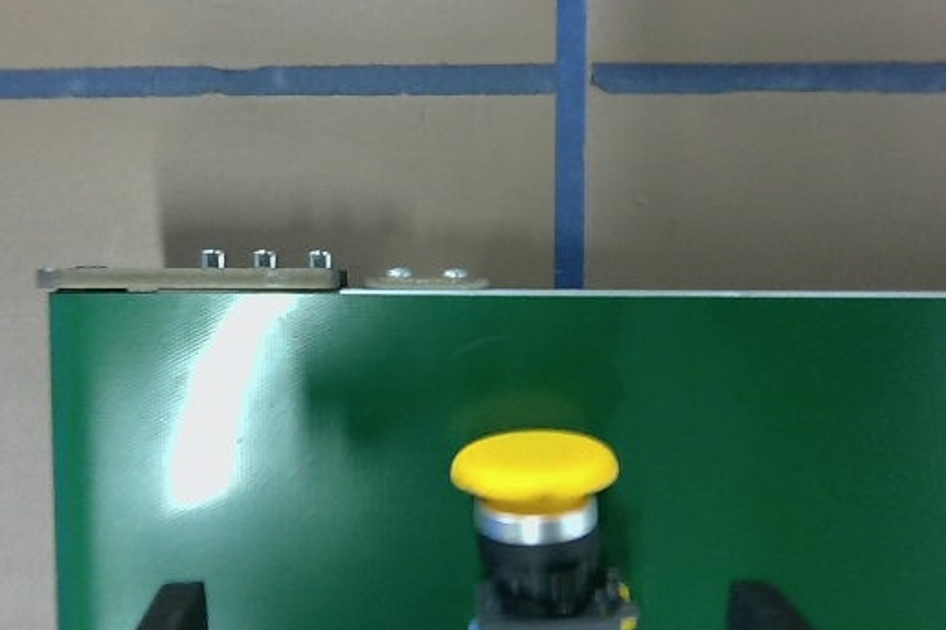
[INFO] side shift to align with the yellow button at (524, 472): right 1.8 centimetres
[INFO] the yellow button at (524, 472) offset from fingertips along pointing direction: 6.4 centimetres
